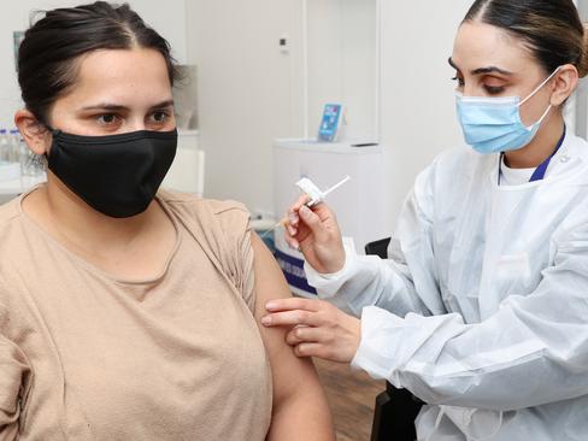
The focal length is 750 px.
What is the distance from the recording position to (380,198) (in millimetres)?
3582

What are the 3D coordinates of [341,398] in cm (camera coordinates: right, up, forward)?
(18, -65, 275)

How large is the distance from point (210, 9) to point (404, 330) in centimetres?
433

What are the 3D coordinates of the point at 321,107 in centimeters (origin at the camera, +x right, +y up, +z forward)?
(15, 63, 419)

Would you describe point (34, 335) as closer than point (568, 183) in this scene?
Yes

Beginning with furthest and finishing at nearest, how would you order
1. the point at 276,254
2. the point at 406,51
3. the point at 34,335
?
the point at 276,254, the point at 406,51, the point at 34,335

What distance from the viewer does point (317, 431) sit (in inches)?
49.8

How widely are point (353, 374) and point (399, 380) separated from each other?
68.9 inches

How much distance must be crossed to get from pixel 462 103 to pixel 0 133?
128 inches

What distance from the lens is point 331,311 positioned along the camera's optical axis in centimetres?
131

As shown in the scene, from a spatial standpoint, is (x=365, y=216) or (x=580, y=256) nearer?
(x=580, y=256)

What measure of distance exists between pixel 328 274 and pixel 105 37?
626 mm

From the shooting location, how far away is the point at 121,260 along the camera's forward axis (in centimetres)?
120

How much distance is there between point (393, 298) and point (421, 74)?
2.01m

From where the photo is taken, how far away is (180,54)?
18.3 feet

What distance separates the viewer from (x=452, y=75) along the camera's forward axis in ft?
10.3

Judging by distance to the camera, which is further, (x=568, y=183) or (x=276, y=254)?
(x=276, y=254)

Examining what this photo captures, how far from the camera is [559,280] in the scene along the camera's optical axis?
3.94 feet

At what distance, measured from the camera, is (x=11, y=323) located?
105 centimetres

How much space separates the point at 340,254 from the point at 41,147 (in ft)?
1.95

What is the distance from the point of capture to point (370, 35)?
397 centimetres

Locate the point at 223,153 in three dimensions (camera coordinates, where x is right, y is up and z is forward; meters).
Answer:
(-0.50, 0.47, 5.29)

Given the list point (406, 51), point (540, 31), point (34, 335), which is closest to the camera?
point (34, 335)
